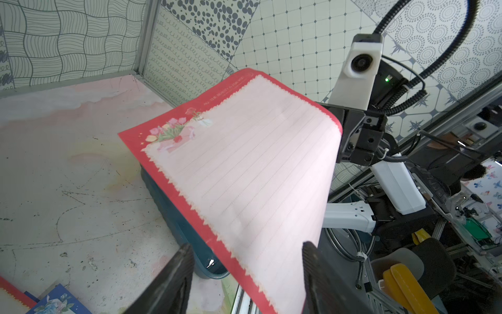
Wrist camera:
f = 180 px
fingertips → the stationery paper at [238, 154]: 0.075 m
